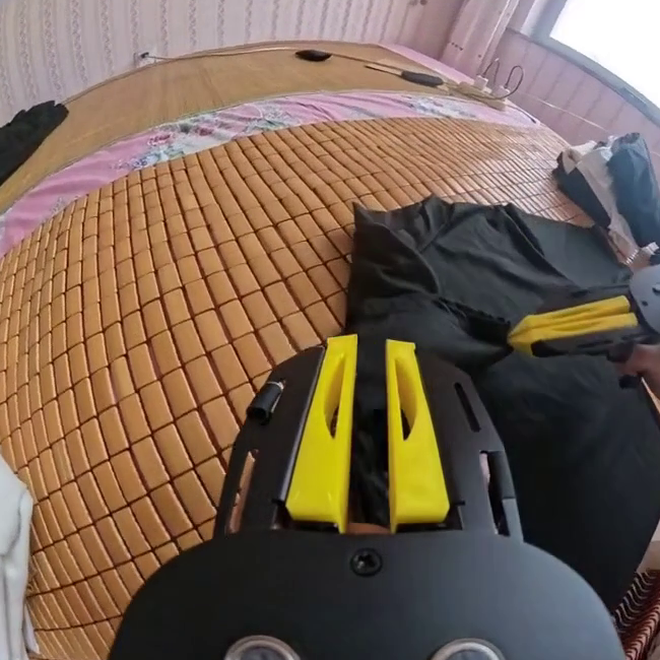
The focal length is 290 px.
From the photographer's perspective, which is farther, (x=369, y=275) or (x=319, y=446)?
(x=369, y=275)

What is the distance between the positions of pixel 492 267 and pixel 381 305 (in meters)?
0.184

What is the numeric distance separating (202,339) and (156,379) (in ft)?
0.180

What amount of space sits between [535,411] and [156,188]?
570mm

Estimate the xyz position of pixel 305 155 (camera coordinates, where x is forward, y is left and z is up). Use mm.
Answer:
(418, 48, 279)

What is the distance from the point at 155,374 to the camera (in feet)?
0.766

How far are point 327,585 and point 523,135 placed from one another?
3.713 ft

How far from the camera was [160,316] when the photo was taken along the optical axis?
0.855 ft

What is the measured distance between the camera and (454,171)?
44.9 cm

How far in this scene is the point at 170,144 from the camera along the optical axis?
428 millimetres

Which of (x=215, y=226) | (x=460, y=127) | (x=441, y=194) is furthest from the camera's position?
(x=460, y=127)

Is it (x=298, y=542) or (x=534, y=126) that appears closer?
(x=298, y=542)

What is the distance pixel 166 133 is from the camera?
0.452 meters

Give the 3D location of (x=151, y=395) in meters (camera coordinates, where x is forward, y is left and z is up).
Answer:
(0.224, 0.158, -0.055)

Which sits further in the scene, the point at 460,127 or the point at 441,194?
the point at 460,127

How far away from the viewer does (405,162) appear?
0.438 m

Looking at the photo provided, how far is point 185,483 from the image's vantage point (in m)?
0.194

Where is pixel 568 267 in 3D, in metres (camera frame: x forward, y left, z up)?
(0.350, -0.377, 0.106)

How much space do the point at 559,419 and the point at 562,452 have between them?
0.037m

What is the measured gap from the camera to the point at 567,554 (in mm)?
165

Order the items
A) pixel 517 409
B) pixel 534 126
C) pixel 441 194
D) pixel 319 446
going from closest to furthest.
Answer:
pixel 319 446 → pixel 517 409 → pixel 441 194 → pixel 534 126

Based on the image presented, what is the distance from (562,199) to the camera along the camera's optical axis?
48.4 cm

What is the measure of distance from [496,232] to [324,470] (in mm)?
432
